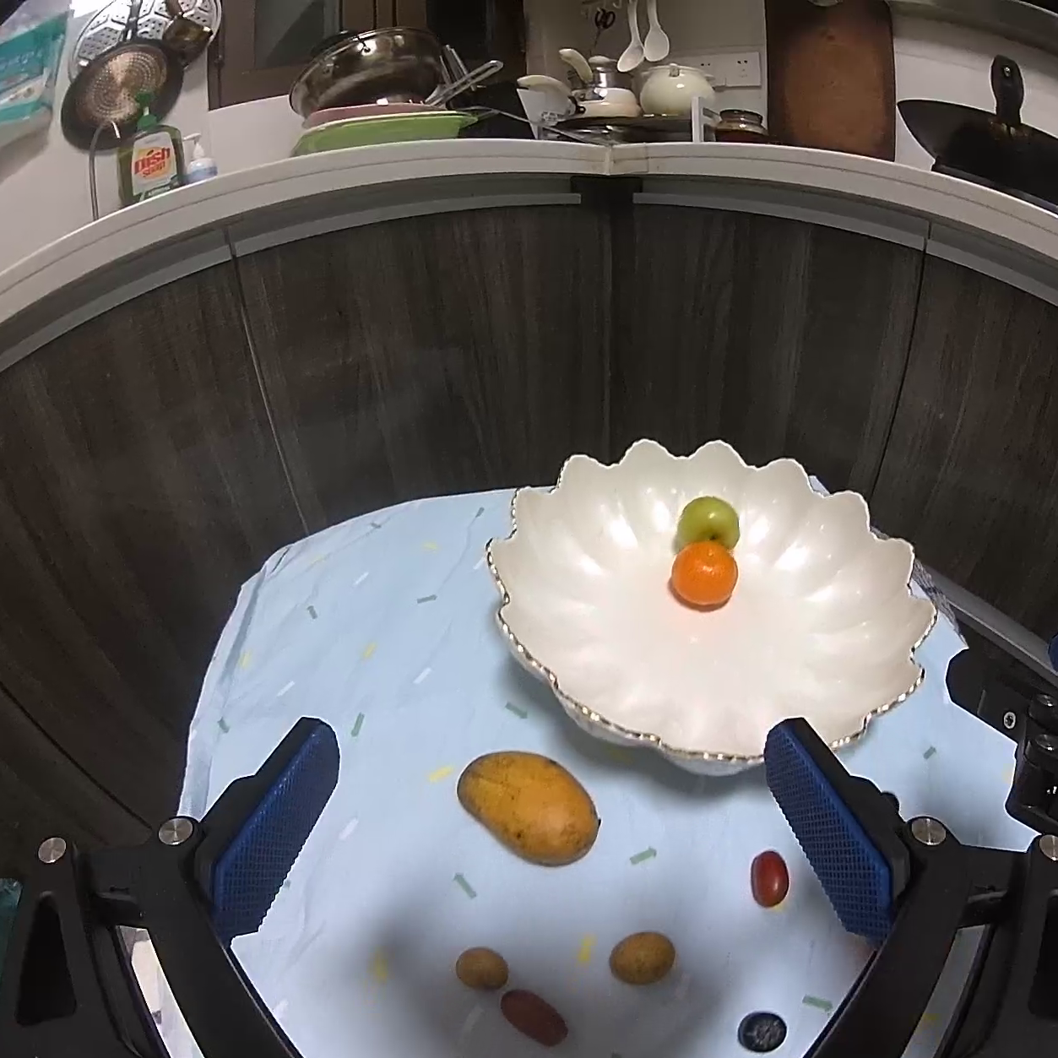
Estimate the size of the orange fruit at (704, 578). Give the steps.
Actual span ≈ 4.5 cm
Edges: (704, 541), (704, 608)
Span in the image = 608 − 541 = 67 px
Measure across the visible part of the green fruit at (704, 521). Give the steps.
Actual span ≈ 4.5 cm
Edges: (678, 521), (738, 523)
Span in the image = √((738 − 678)² + (523 − 521)²) = 60 px
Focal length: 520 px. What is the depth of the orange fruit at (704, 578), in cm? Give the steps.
Distance from the camera = focal length × actual span / span in the image = 520 × 4.5 / 67 = 34.9 cm
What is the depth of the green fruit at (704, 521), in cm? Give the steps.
Distance from the camera = focal length × actual span / span in the image = 520 × 4.5 / 60 = 39.0 cm
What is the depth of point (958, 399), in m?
0.340
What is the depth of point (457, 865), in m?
0.227
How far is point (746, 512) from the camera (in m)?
0.393
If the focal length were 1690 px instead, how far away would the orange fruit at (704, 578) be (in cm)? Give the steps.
Distance from the camera = focal length × actual span / span in the image = 1690 × 4.5 / 67 = 113.5 cm
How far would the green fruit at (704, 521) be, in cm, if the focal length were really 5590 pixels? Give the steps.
Distance from the camera = focal length × actual span / span in the image = 5590 × 4.5 / 60 = 419.2 cm
